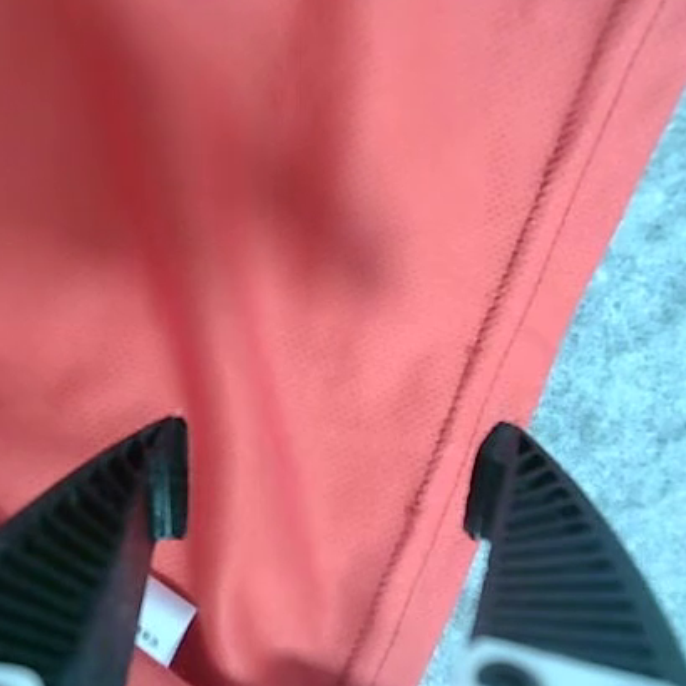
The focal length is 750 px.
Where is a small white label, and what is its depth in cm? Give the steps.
Position in the image: (164, 613)
Edge pixels: (143, 652), (175, 591)
Span in pixels = √((175 − 143)² + (652 − 591)²) = 69 px
True span ≈ 1.6 cm
Depth = focal length × true span / span in pixels = 750 × 1.6 / 69 = 17.4 cm
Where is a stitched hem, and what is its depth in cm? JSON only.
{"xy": [552, 198], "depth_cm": 15.6}
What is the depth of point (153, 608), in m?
0.168
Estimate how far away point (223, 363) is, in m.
0.161
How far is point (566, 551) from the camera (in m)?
0.094
